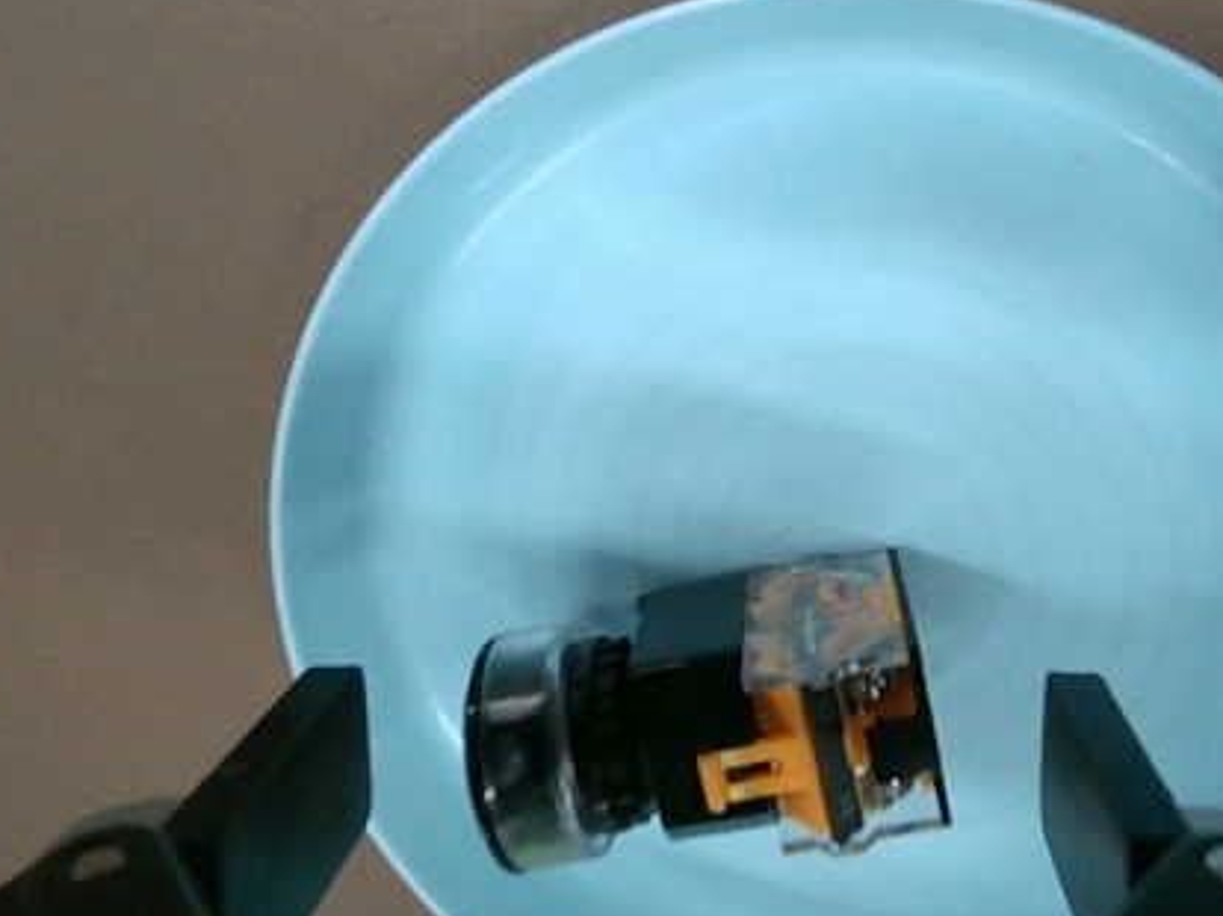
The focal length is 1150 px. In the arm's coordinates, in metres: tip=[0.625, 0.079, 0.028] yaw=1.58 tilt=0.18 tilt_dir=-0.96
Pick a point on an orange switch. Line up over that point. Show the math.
Orange switch: pixel (772, 713)
Where the gripper would land: (705, 735)
Gap right in the image: about 0.011 m
Gap up in the image: about 0.006 m
Image right, in the arm's axes = (cos(yaw), sin(yaw)) = (cos(1.58), sin(1.58)) = (-0.009, 1.000)
Image up, in the arm's axes = (-sin(yaw), cos(yaw)) = (-1.000, -0.009)
Move = gap right * image right + gap up * image up = 0.011 * (-0.009, 1.000) + 0.006 * (-1.000, -0.009) = (-0.006, 0.011) m
New position = tip + move = (0.625, 0.079) + (-0.006, 0.011) = (0.619, 0.090) m
Length of the move = sqrt((-0.006)^2 + 0.011^2) = 0.013 m
Lined up before moving (within 0.02 m)? 0.013 < 0.02, so yes
